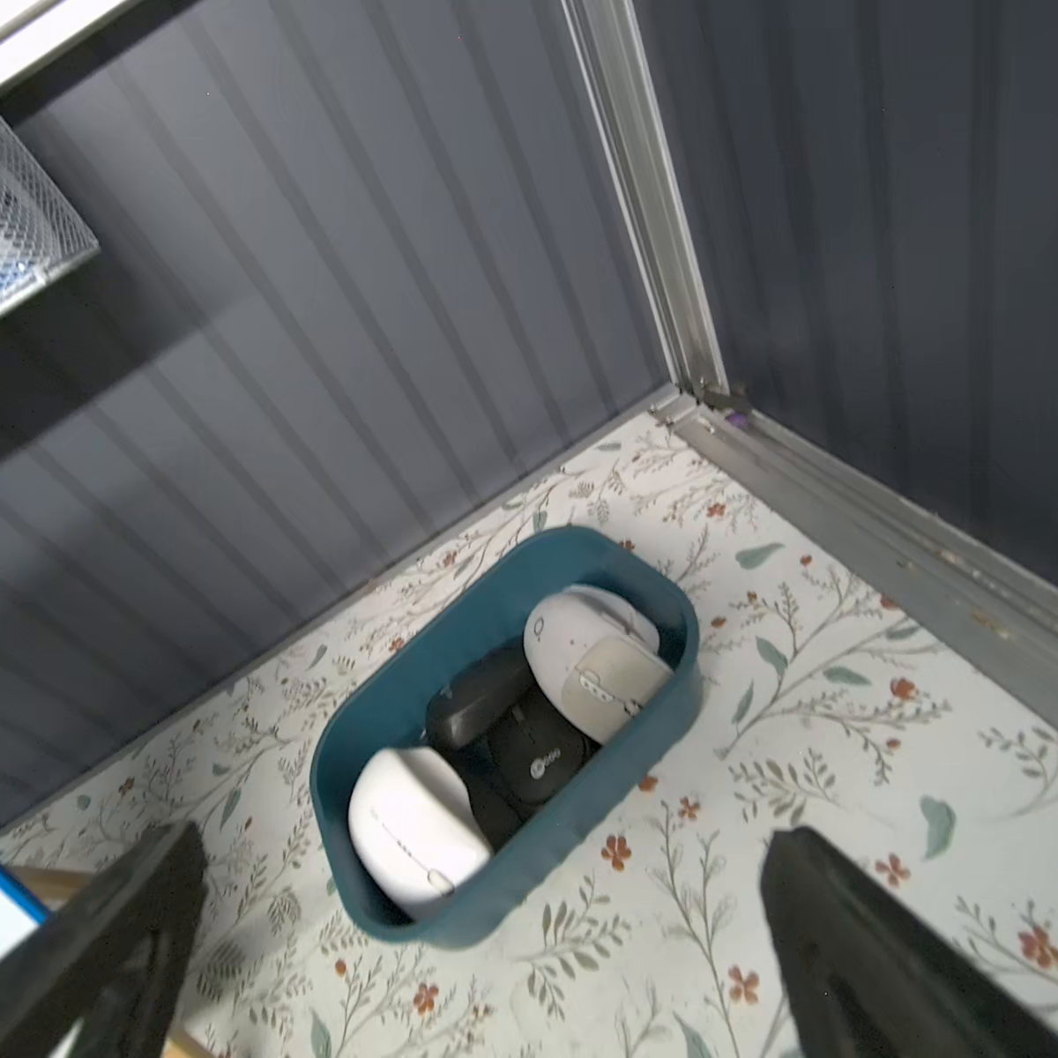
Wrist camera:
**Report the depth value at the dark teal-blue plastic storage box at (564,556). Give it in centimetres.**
43.7

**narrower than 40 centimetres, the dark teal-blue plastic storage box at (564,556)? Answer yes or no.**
Yes.

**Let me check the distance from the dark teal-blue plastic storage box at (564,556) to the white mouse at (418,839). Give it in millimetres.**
201

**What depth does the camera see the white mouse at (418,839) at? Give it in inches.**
12.9

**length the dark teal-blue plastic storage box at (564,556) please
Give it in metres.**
0.247

